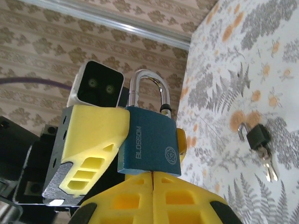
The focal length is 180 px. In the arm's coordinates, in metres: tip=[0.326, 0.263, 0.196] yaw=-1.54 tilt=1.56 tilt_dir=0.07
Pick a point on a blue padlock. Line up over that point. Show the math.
Blue padlock: at (149, 145)
Spot straight below the gripper: (153, 181)
Gap right in the image ≈ 0.015 m (measured in the arm's xy plane; from this camera angle, the point appears left of the landing spot)
Gap up in the image ≈ 0.011 m
Image right, in the arm's axes = (cos(yaw), sin(yaw)) = (cos(-1.54), sin(-1.54)) = (0.031, -1.000)
Image up, in the arm's axes = (-sin(yaw), cos(yaw)) = (1.000, 0.031)
Move = gap right × image right + gap up × image up = 0.015 × (0.031, -1.000) + 0.011 × (1.000, 0.031) = (0.011, -0.015) m
Target = tip + move = (0.326, 0.263) + (0.011, -0.015) = (0.337, 0.248) m
Length of the move = √(0.011² + (-0.015)²) = 0.019 m
Lined up before moving (within 0.02 m)? 0.019 < 0.02, so yes
